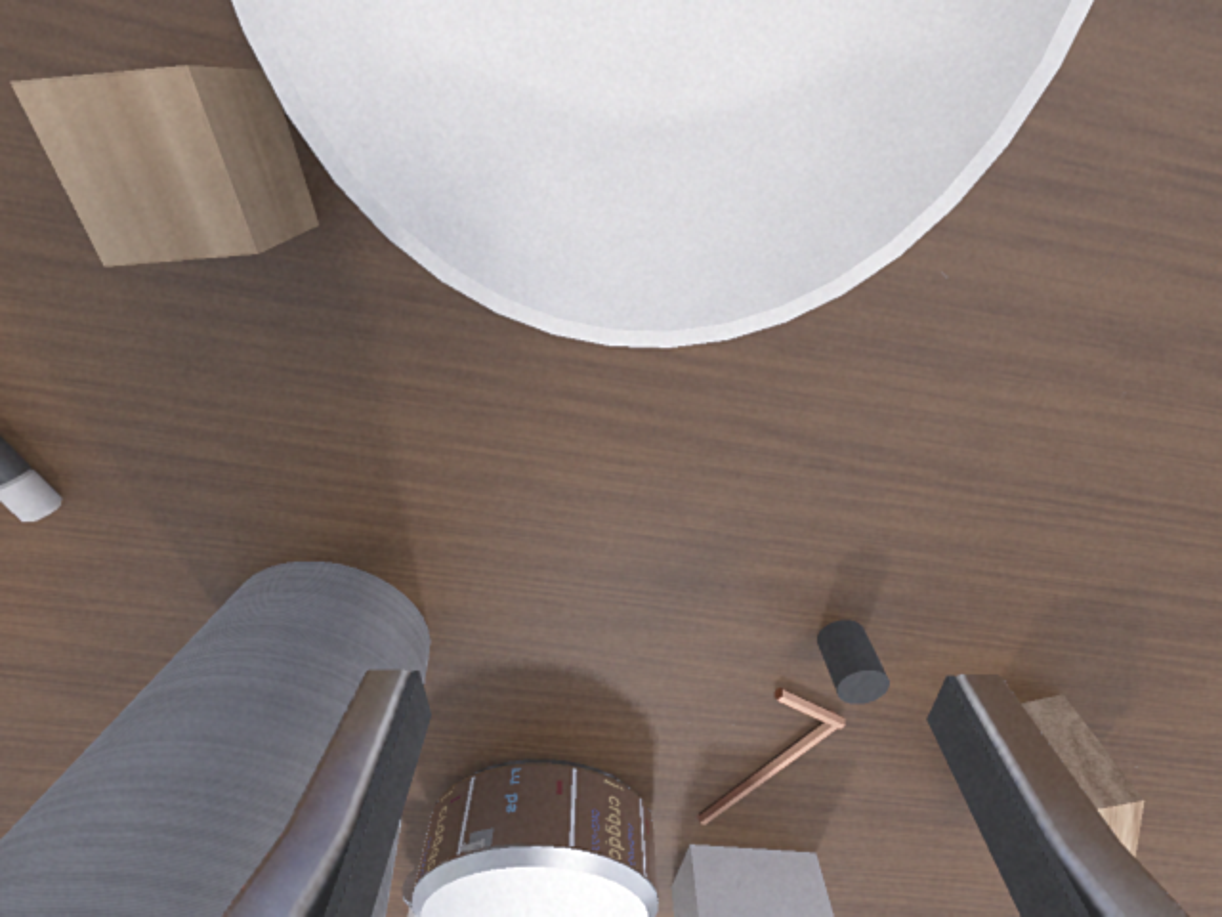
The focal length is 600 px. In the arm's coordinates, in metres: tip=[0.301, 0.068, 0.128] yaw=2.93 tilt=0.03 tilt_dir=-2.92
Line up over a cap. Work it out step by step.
Cap: pixel (852, 661)
Where the gripper would land: (652, 489)
Offset right in the image ≈ 0.055 m
Offset up in the image ≈ -0.048 m
Image right, in the arm's axes = (cos(yaw), sin(yaw)) = (cos(2.93), sin(2.93)) = (-0.978, 0.210)
Image up, in the arm's axes = (-sin(yaw), cos(yaw)) = (-0.210, -0.978)
Move = offset right × image right + offset up × image up = 0.055 × (-0.978, 0.210) + (-0.048) × (-0.210, -0.978) = (-0.044, 0.058) m
New position = tip + move = (0.301, 0.068) + (-0.044, 0.058) = (0.257, 0.126) m
Length of the move = √((-0.044)² + 0.058²) = 0.073 m
Lined up before moving (within 0.02 m)? 0.073 ≥ 0.02, so no
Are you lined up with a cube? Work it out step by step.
Cube: pixel (172, 161)
Where the gripper would land: (652, 489)
Offset right in the image ≈ -0.076 m
Offset up in the image ≈ 0.079 m
Image right, in the arm's axes = (cos(yaw), sin(yaw)) = (cos(2.93), sin(2.93)) = (-0.978, 0.210)
Image up, in the arm's axes = (-sin(yaw), cos(yaw)) = (-0.210, -0.978)
Move = offset right × image right + offset up × image up = -0.076 × (-0.978, 0.210) + 0.079 × (-0.210, -0.978) = (0.058, -0.093) m
New position = tip + move = (0.301, 0.068) + (0.058, -0.093) = (0.359, -0.025) m
Length of the move = √(0.058² + (-0.093)²) = 0.110 m
Lined up (within 0.02 m)? 0.110 ≥ 0.02, so no
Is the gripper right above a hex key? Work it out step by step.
Hex key: pixel (783, 757)
Where the gripper would land: (652, 489)
Offset right in the image ≈ 0.049 m
Offset up in the image ≈ -0.113 m
Image right, in the arm's axes = (cos(yaw), sin(yaw)) = (cos(2.93), sin(2.93)) = (-0.978, 0.210)
Image up, in the arm's axes = (-sin(yaw), cos(yaw)) = (-0.210, -0.978)
Move = offset right × image right + offset up × image up = 0.049 × (-0.978, 0.210) + (-0.113) × (-0.210, -0.978) = (-0.024, 0.121) m
New position = tip + move = (0.301, 0.068) + (-0.024, 0.121) = (0.277, 0.189) m
Length of the move = √((-0.024)² + 0.121²) = 0.123 m
Lined up (within 0.02 m)? 0.123 ≥ 0.02, so no
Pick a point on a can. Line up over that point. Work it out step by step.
Can: pixel (539, 845)
Where the gripper would land: (652, 489)
Offset right in the image ≈ -0.035 m
Offset up in the image ≈ -0.112 m
Image right, in the arm's axes = (cos(yaw), sin(yaw)) = (cos(2.93), sin(2.93)) = (-0.978, 0.210)
Image up, in the arm's axes = (-sin(yaw), cos(yaw)) = (-0.210, -0.978)
Move = offset right × image right + offset up × image up = -0.035 × (-0.978, 0.210) + (-0.112) × (-0.210, -0.978) = (0.058, 0.102) m
New position = tip + move = (0.301, 0.068) + (0.058, 0.102) = (0.359, 0.170) m
Length of the move = √(0.058² + 0.102²) = 0.117 m
Lined up before moving (within 0.02 m)? 0.117 ≥ 0.02, so no
